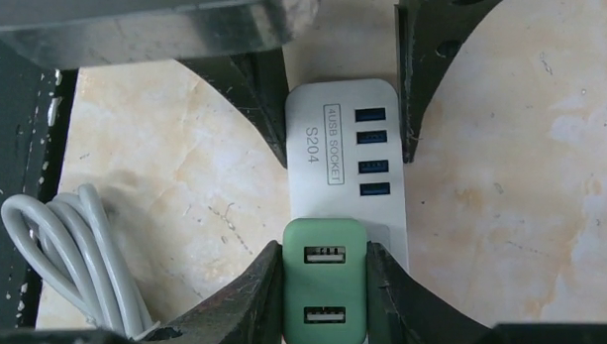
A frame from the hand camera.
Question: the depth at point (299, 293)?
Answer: about 0.126 meters

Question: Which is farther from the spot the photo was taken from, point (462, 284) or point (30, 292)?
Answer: point (30, 292)

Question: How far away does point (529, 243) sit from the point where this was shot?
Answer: about 0.195 meters

